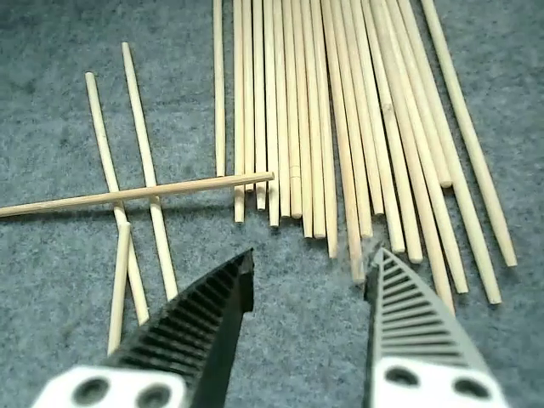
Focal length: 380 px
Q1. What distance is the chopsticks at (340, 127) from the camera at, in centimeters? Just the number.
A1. 19.8

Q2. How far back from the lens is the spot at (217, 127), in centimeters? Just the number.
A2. 22.0

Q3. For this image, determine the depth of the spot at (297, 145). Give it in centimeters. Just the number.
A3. 20.3

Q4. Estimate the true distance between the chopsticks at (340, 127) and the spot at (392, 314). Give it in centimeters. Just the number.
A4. 12.3

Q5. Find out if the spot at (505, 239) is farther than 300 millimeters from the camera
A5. no

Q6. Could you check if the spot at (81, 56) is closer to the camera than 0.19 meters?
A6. no

